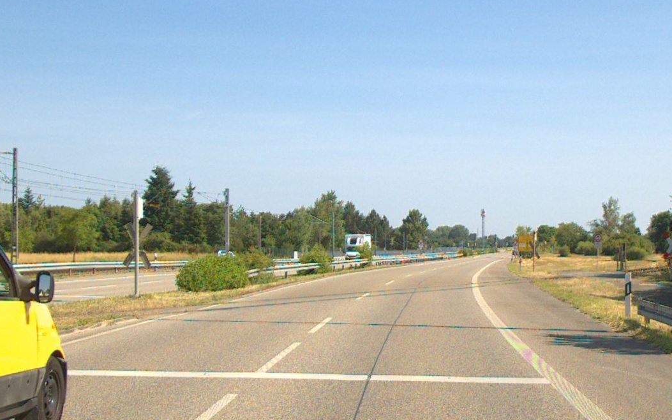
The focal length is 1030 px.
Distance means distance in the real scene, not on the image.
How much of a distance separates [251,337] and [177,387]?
622 centimetres

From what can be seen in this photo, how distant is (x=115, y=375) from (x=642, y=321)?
40.1ft

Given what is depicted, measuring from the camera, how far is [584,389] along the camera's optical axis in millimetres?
11383

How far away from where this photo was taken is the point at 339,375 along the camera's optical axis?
12622mm

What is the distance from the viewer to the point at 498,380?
12125 mm

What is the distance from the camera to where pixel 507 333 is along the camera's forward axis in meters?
18.6

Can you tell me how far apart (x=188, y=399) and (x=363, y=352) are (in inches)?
200

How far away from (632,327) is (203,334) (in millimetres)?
8061

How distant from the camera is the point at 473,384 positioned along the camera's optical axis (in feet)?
38.3

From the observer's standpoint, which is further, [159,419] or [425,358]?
[425,358]

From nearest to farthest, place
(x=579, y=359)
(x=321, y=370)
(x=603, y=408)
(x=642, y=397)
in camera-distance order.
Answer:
(x=603, y=408) < (x=642, y=397) < (x=321, y=370) < (x=579, y=359)

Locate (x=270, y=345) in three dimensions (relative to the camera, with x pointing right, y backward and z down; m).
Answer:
(-1.02, -16.39, 2.04)

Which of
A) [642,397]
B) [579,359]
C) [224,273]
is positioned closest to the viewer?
[642,397]

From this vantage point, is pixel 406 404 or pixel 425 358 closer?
pixel 406 404

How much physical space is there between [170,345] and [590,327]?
8496 millimetres

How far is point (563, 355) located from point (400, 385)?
430cm

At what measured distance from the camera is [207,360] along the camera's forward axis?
14083mm

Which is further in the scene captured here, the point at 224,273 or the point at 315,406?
the point at 224,273

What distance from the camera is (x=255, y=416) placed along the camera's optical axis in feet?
31.0

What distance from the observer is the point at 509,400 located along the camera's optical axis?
34.5ft

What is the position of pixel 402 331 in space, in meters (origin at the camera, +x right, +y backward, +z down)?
(1.23, -19.03, 2.15)

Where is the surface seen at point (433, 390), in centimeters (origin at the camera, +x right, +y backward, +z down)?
(107, -1119, 189)

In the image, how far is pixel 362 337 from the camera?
17.8 metres
